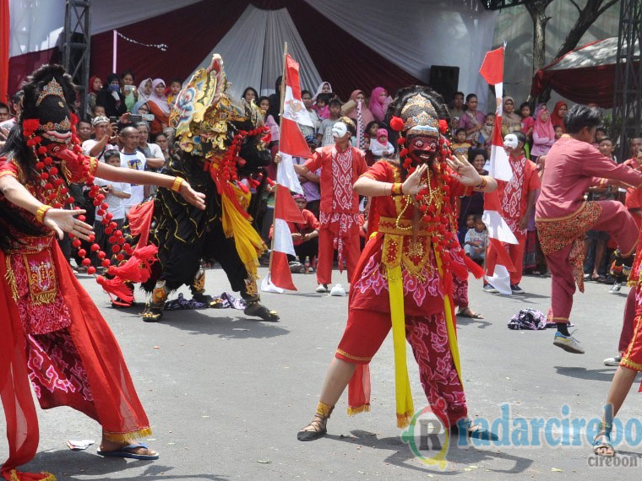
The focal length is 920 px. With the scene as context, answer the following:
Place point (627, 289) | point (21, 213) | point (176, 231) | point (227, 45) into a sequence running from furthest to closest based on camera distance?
point (227, 45), point (627, 289), point (176, 231), point (21, 213)

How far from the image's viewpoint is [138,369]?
6.54m

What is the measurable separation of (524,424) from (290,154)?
177 inches

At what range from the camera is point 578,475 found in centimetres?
452

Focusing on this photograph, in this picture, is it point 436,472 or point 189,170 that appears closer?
point 436,472

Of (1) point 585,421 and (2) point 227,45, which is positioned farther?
(2) point 227,45

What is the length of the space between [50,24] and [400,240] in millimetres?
10942

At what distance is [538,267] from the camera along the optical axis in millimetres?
13719

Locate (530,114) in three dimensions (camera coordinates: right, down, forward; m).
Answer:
(3.81, -2.29, 16.64)

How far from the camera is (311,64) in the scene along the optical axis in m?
17.4

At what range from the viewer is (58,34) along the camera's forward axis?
14.1 m

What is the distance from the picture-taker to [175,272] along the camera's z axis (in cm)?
851

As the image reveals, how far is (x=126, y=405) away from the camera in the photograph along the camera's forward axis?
443cm

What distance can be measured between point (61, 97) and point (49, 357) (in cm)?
124

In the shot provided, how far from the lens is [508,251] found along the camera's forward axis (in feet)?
38.3

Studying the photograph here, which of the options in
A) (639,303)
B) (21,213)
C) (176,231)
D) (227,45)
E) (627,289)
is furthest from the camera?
(227,45)

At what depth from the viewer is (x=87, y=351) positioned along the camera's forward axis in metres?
4.33

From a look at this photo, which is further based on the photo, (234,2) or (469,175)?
(234,2)

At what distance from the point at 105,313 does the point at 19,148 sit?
4486 mm

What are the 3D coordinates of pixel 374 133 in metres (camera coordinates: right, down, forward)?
(0.72, -1.44, 12.42)

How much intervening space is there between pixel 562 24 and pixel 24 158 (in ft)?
75.1

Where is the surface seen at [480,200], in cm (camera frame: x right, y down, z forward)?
(237, -60, 1366)

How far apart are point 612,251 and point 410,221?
883 centimetres
